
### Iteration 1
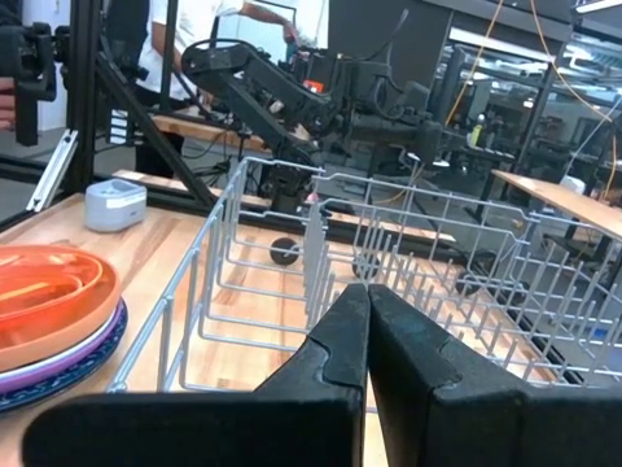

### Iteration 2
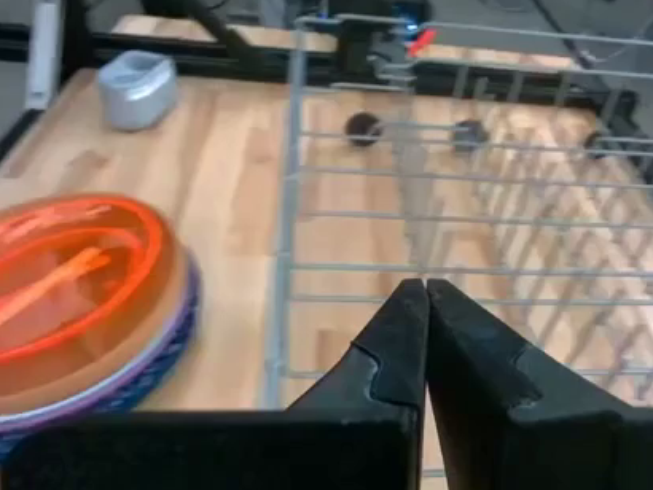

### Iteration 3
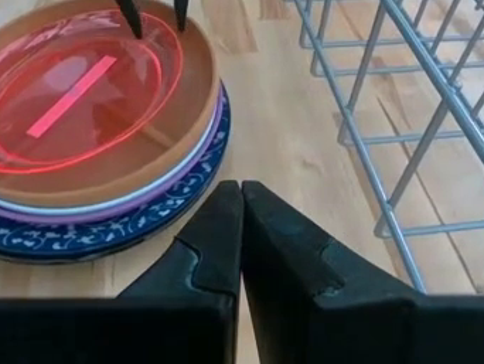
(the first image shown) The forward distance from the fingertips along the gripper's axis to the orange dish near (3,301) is 204mm.
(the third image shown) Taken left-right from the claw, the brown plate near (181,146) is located 27mm to the left.
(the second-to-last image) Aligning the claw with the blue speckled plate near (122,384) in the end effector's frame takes 177mm to the left and 156mm down.
